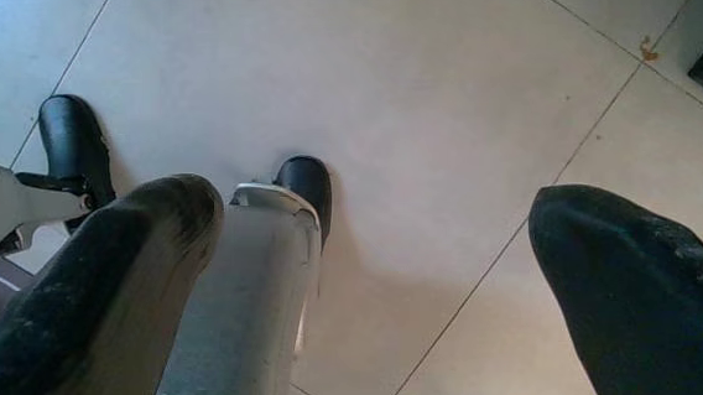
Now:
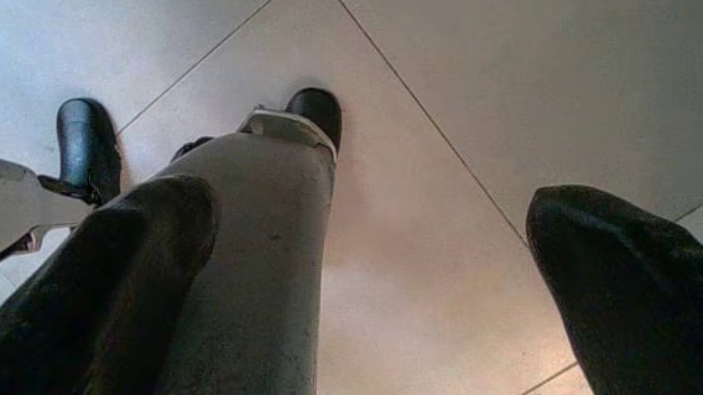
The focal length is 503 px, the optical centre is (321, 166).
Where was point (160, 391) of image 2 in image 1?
on the gripper
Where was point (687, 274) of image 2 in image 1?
on the gripper
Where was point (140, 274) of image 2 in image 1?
on the gripper
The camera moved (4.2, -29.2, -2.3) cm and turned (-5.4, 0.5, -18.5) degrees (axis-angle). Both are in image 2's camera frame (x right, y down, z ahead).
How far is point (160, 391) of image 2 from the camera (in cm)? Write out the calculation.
In image 1: it moves with the camera, so can't triangulate
Depth by eye ≈ 7.7 cm
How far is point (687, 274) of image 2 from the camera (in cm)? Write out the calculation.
In image 1: it moves with the camera, so can't triangulate
Depth by eye ≈ 6.3 cm
